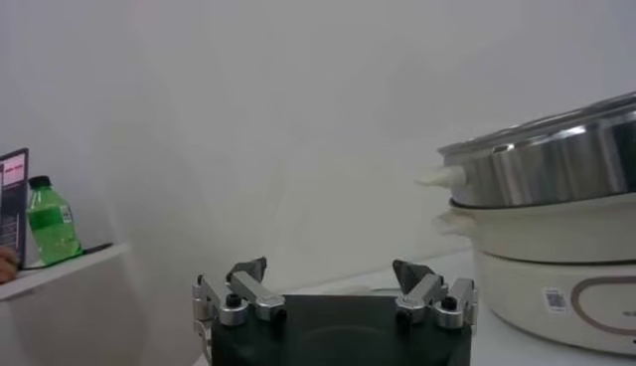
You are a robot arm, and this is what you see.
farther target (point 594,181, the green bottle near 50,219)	green bottle near 50,219
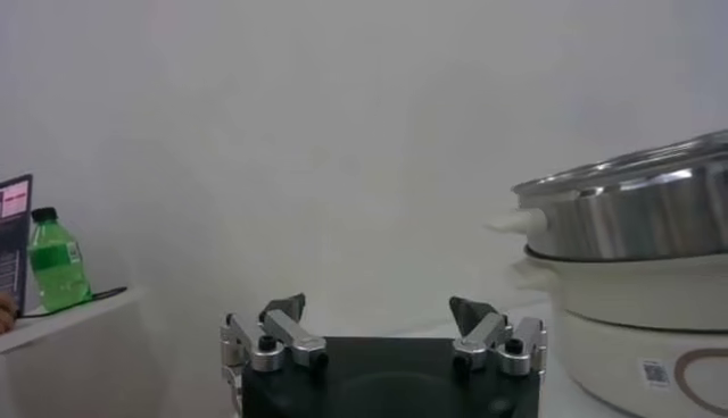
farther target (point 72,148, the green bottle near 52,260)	point 72,148
